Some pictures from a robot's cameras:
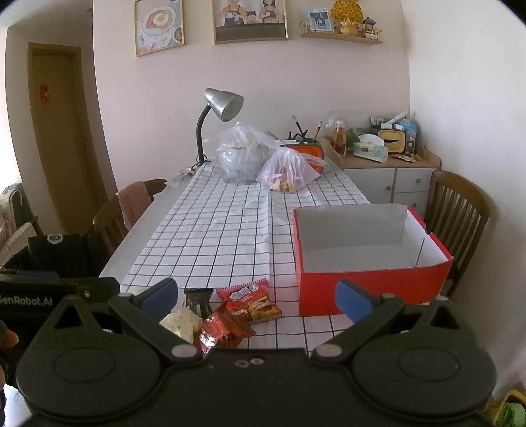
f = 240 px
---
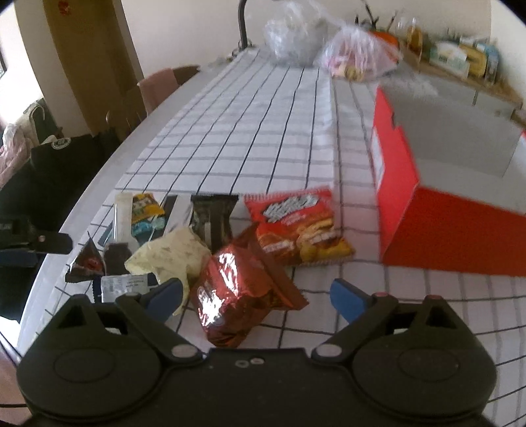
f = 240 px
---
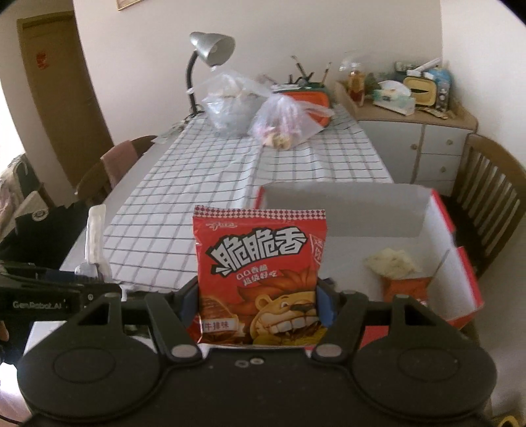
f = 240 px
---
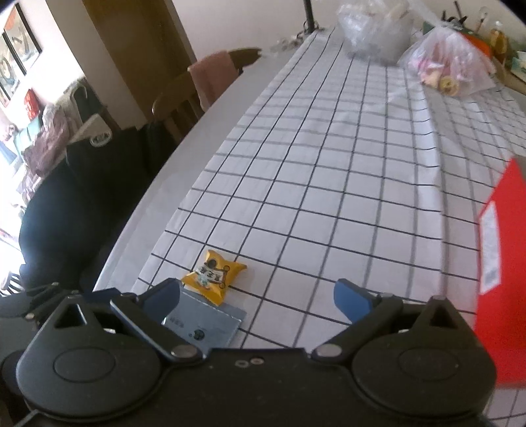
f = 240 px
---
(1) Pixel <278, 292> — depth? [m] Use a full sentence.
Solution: Measured from the camera, pixel <278, 292> is 0.240 metres away.
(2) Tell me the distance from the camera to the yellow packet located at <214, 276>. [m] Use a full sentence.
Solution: From the lens, the yellow packet located at <214, 276> is about 0.242 metres away.
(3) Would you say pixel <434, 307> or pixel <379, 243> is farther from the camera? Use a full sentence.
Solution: Of pixel <434, 307> and pixel <379, 243>, the more remote from the camera is pixel <379, 243>.
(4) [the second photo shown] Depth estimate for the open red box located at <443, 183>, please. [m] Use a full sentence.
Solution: The estimated depth of the open red box located at <443, 183> from the camera is 0.273 metres.
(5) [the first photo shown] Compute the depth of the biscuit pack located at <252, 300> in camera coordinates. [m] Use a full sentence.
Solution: From where the picture was taken, the biscuit pack located at <252, 300> is about 0.406 metres away.
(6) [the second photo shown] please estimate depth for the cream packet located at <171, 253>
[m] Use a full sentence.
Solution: Looking through the camera, the cream packet located at <171, 253> is about 0.197 metres away.
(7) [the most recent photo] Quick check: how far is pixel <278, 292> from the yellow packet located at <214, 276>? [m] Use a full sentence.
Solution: The estimated distance from the yellow packet located at <214, 276> to pixel <278, 292> is 0.068 metres.
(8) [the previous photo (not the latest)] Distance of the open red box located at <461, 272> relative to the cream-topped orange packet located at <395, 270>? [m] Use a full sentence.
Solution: From the cream-topped orange packet located at <395, 270> to the open red box located at <461, 272> it is 0.097 metres.
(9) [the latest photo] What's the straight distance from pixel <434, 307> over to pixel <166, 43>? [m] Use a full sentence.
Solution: The 3D distance between pixel <434, 307> and pixel <166, 43> comes to 2.669 metres.
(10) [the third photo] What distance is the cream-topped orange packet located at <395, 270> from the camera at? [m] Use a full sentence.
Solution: The cream-topped orange packet located at <395, 270> appears at a camera distance of 0.292 metres.
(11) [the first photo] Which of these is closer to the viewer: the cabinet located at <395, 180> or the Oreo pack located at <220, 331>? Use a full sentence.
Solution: Comparing the cabinet located at <395, 180> with the Oreo pack located at <220, 331>, the nearer to the camera is the Oreo pack.
